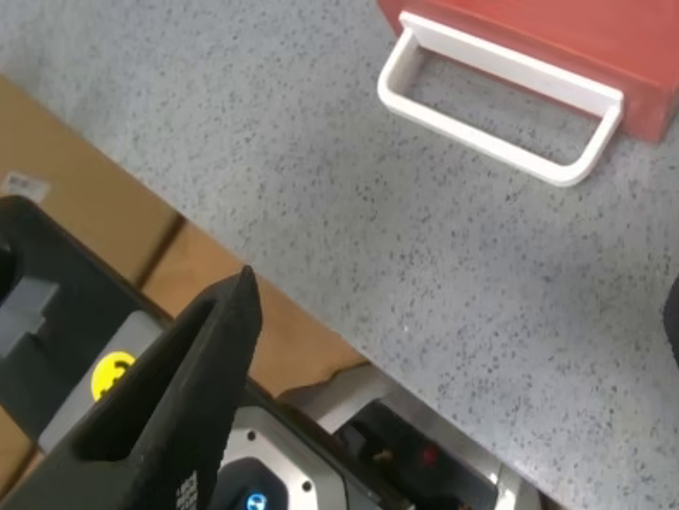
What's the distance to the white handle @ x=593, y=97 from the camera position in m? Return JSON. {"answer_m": 0.31}
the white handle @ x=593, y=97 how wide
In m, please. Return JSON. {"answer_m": 0.06}
